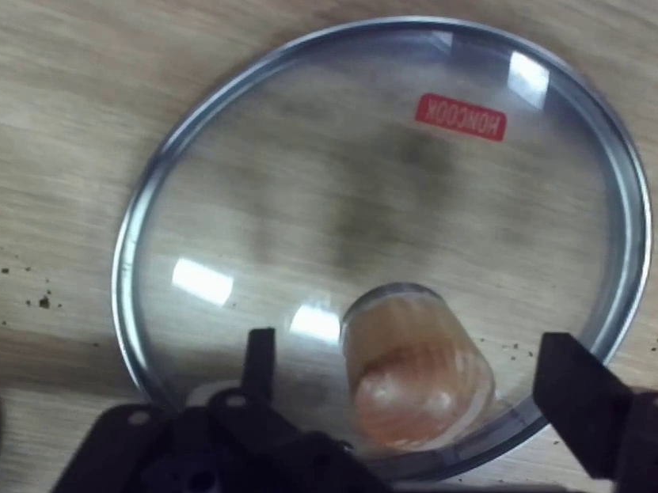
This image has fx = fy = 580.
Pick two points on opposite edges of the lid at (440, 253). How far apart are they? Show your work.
Physical size: about 17.1 cm
Edge pixels: (152, 159), (631, 316)
Size in the image = sqrt((631 - 152)^2 + (316 - 159)^2) = 504 px
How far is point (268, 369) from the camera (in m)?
0.135
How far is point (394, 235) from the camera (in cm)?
18.7
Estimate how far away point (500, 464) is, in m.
0.243
